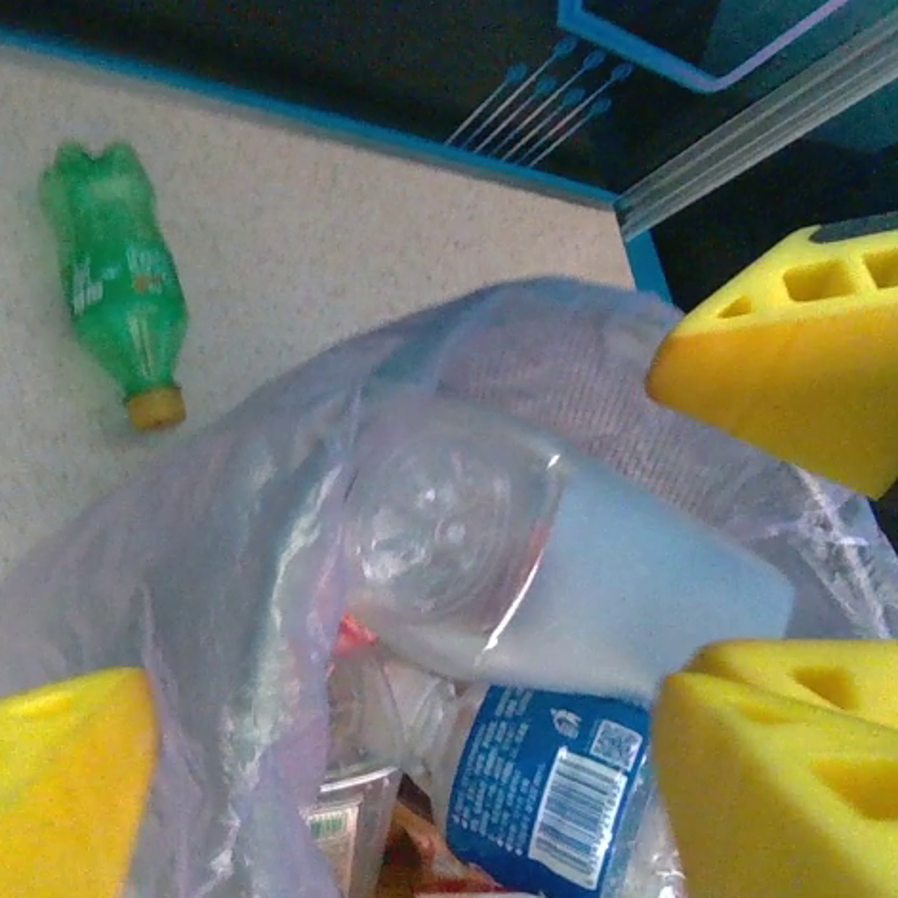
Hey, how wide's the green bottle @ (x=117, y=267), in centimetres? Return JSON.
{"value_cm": 5.8}
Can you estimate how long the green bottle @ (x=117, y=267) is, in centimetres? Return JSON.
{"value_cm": 15.9}
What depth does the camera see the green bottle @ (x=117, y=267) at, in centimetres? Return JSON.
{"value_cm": 38.4}
